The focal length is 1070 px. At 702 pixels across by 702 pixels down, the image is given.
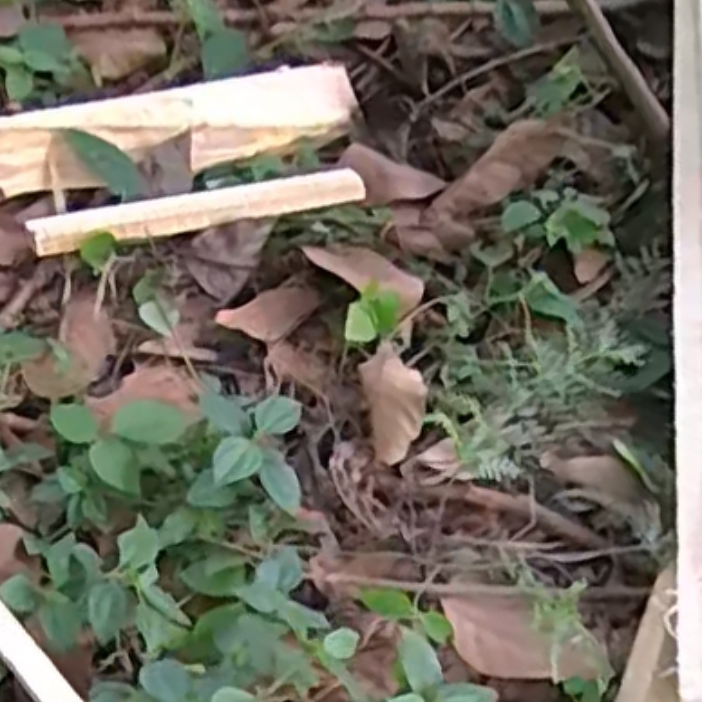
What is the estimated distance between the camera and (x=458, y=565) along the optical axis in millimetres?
655

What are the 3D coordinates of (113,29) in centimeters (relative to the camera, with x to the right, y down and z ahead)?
(-20.5, -27.5, 91.2)

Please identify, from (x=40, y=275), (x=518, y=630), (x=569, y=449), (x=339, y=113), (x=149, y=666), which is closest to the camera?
(x=149, y=666)

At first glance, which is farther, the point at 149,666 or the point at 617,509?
the point at 617,509

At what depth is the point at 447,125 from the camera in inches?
35.26

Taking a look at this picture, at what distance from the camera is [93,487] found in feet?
2.14

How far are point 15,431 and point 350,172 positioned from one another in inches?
12.82

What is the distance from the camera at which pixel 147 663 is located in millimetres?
523

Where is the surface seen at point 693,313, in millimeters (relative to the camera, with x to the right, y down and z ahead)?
(214, -22, 712)

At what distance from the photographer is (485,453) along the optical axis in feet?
2.26

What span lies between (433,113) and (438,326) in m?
0.21

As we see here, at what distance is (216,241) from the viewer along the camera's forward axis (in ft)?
2.62

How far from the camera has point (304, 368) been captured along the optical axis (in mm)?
762

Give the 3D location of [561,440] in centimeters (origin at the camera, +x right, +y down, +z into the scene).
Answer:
(13.5, 5.9, 71.5)

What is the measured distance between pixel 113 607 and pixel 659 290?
42.8 centimetres

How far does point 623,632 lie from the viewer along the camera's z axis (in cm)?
63.4

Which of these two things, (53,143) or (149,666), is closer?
(149,666)

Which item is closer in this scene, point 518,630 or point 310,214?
point 518,630

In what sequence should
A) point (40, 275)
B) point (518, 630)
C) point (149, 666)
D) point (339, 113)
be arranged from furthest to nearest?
point (339, 113)
point (40, 275)
point (518, 630)
point (149, 666)

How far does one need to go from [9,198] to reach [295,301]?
23.7 cm

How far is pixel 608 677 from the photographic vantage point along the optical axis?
23.36 inches

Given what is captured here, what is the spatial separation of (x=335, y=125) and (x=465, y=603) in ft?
1.44

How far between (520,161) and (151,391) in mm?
345
